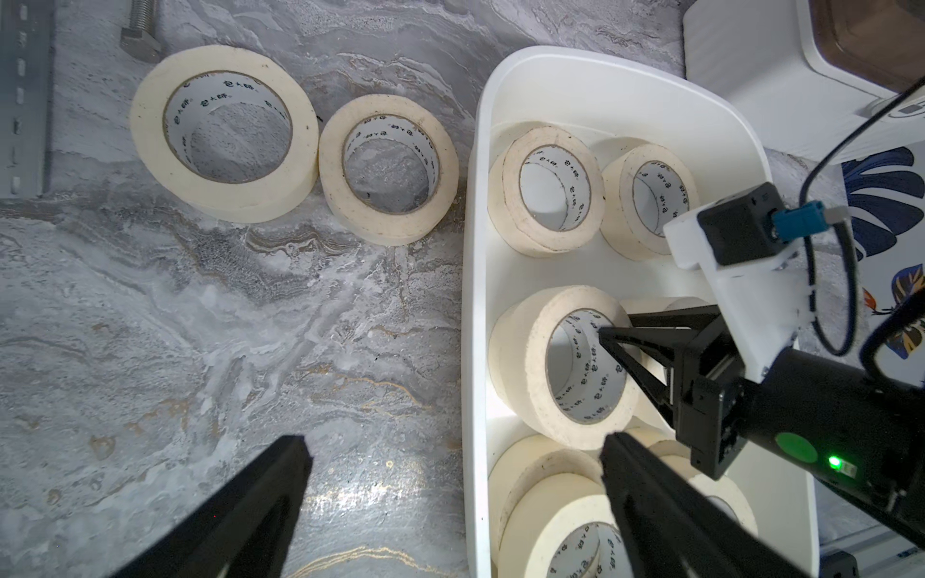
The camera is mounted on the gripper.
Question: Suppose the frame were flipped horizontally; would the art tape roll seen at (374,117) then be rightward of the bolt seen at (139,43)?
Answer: no

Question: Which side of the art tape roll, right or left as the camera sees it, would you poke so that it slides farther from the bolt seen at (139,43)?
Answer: left

